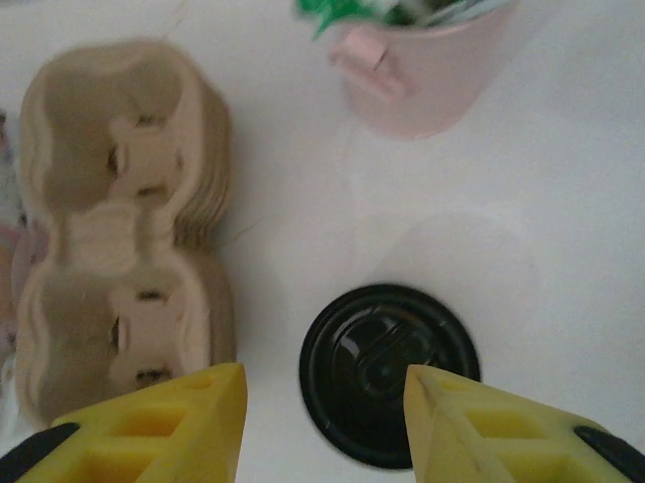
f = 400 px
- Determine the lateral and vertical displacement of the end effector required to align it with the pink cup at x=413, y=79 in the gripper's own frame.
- Right by 4 centimeters; up by 6 centimeters.
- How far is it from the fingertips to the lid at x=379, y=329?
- Around 12 centimeters.
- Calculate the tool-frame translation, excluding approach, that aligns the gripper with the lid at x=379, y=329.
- Right by 3 centimeters; down by 7 centimeters.
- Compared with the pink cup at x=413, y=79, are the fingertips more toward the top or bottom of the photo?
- Bottom.
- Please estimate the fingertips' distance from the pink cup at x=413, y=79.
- Around 15 centimeters.
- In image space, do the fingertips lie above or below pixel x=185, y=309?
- Below.
